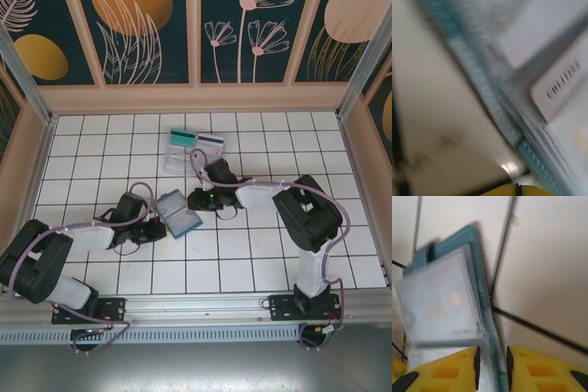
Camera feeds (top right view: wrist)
> Given 300 millimeters, is the card holder at x=587, y=79 nearer the camera than that? Return JSON.
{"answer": true}
> Tell me the distance from the camera to the spot at pixel x=469, y=132. Report lengths in mm. Return JSON.
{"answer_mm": 83}
> Depth to the spot at pixel x=513, y=61, please. Report lengths in mm. Return JSON.
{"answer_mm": 89}
> Estimate the distance from the camera to the spot at pixel x=582, y=77. Report lengths in mm. Return JSON.
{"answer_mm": 107}
> What's the depth of the spot at pixel x=407, y=185 in this frame, in mm? Return JSON.
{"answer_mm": 75}
